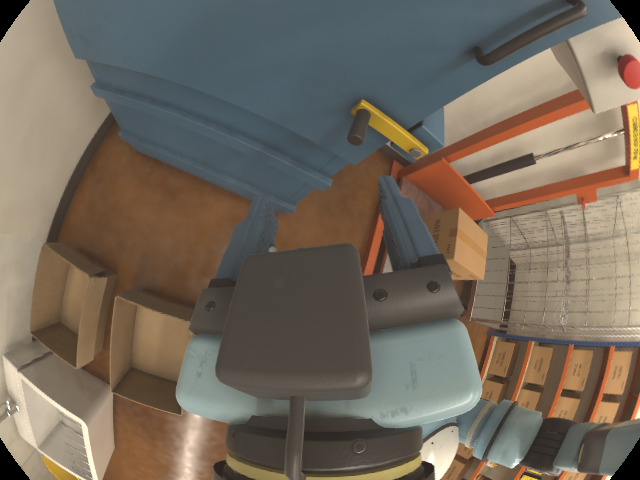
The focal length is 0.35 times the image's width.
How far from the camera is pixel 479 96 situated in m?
0.666

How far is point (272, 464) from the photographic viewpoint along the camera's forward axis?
3.1cm

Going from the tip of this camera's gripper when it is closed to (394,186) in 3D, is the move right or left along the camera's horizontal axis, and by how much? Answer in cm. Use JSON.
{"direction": "right", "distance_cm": 4.1}

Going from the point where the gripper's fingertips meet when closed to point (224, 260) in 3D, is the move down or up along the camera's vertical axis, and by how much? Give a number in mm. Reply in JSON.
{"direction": "down", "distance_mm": 37}

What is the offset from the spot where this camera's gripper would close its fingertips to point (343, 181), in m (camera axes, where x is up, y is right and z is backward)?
(0.279, 0.120, -1.000)

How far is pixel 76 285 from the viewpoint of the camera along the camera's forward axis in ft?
1.838

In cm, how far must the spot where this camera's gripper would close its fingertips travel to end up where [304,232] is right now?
88.4

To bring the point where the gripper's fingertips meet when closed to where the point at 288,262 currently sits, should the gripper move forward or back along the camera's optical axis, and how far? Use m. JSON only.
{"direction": "back", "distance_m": 0.101}

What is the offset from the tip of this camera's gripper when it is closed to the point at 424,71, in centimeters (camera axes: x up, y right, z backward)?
(17.5, 12.2, -4.3)

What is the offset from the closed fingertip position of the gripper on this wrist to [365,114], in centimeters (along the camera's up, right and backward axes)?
(14.5, 5.9, -11.9)

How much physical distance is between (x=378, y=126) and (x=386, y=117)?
0.020 meters

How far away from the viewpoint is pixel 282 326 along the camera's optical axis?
0.139 feet

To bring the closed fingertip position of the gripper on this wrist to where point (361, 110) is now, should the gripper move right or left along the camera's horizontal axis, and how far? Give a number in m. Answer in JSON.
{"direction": "right", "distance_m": 0.054}

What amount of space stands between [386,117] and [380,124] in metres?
0.015

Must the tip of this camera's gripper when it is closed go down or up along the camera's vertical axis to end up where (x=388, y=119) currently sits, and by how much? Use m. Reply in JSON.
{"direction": "up", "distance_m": 0.148}

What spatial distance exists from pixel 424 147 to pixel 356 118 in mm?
124

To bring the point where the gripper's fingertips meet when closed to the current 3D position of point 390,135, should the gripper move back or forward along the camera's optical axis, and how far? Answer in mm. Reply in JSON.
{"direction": "forward", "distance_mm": 155}

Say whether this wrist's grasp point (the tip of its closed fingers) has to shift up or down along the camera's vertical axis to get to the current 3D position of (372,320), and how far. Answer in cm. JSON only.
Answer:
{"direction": "down", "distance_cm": 5.0}

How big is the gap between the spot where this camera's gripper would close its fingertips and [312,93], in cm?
23.9

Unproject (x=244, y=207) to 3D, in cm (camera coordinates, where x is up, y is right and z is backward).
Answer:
(14.0, -32.6, -93.5)
